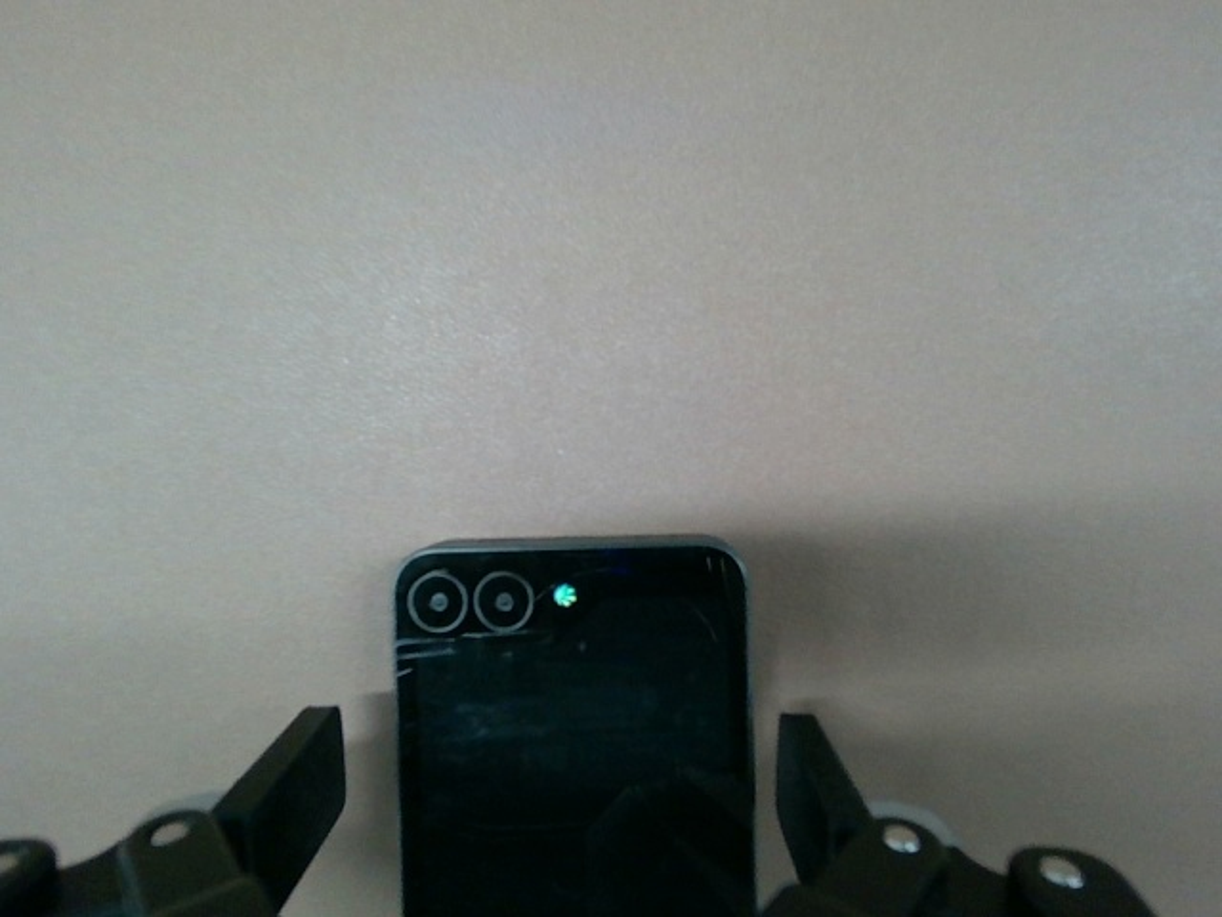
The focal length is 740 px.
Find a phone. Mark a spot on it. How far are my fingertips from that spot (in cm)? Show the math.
Where the fingertips would meet: at (567, 730), depth ≈ 16.4 cm
Phone: at (575, 707), depth ≈ 14.8 cm
Forward = object depth - fingertip depth = 14.8 - 16.4 = -1.6 cm
Right of the fingertips ≈ 0.3 cm
Down from the fingertips ≈ -1.0 cm
Total distance = sqrt(forward^2 + right^2 + down^2) = sqrt((-1.6)^2 + 0.3^2 + (-1.0)^2) = 1.9 cm
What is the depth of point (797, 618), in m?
0.16
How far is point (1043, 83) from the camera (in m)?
0.16
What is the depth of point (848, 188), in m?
0.16
